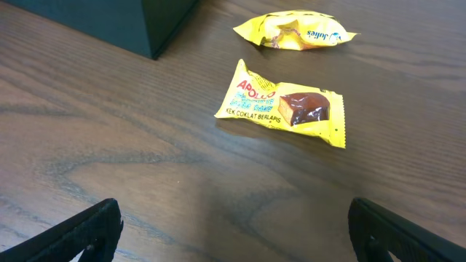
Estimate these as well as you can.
the yellow packet at (296, 108) offset from gripper (L/R) - Right by 2 inches.
fingertip approach distance the yellow packet at (296, 108) - 4 inches.
